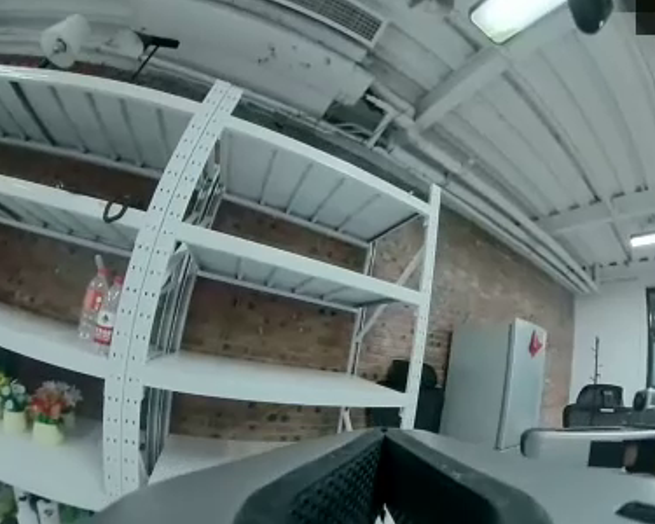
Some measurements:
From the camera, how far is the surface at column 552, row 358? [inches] Around 97.8in.
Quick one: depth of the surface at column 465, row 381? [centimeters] Around 152.4cm.
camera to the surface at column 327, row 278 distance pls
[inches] Around 35.1in.
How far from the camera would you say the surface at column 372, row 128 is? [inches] Around 73.2in.
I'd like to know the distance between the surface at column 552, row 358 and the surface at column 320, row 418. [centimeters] Around 316.2cm.
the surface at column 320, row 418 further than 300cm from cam Nope.
